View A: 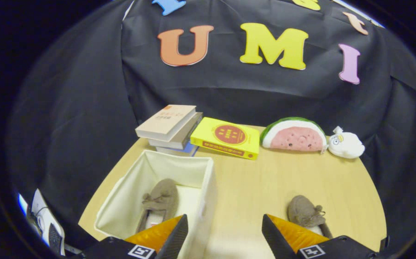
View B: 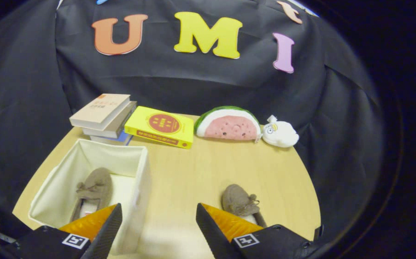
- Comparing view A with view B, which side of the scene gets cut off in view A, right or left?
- right
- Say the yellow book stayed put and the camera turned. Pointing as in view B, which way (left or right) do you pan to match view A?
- left
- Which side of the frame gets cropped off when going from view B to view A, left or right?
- right
